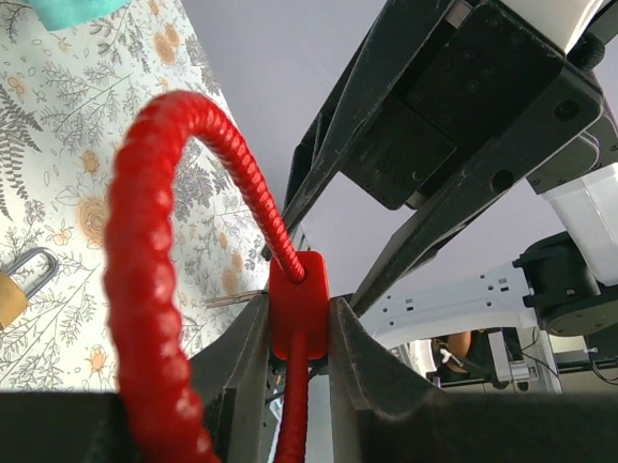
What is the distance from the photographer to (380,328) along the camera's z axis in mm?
542

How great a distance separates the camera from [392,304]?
0.551m

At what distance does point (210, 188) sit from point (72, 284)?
269 millimetres

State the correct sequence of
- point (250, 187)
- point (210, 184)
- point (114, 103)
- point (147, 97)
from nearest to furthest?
point (250, 187)
point (114, 103)
point (147, 97)
point (210, 184)

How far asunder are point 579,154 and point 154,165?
292 mm

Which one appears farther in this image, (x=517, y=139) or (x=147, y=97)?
(x=147, y=97)

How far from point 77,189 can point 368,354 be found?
0.365 metres

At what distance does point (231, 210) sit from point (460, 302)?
32.4 centimetres

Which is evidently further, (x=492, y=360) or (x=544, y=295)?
(x=492, y=360)

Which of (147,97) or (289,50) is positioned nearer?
(147,97)

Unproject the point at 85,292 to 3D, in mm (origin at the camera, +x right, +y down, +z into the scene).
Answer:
(-180, 49, 367)

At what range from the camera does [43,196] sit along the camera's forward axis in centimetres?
35.2

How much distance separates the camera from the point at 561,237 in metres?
0.485

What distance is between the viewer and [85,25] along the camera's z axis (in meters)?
0.448

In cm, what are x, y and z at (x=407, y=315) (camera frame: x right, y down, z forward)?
(11.4, 9.9, 53.4)

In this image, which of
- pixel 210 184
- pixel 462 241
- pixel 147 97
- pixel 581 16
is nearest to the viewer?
pixel 581 16

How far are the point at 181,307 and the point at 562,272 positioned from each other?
39.5 cm

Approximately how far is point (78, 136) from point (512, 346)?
0.947 meters

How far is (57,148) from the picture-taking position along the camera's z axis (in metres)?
0.378

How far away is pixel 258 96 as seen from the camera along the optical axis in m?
0.771

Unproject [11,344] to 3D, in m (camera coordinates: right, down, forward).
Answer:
(-0.197, 0.075, 0.299)

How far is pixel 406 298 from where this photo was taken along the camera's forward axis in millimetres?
546

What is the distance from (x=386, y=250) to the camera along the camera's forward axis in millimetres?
195
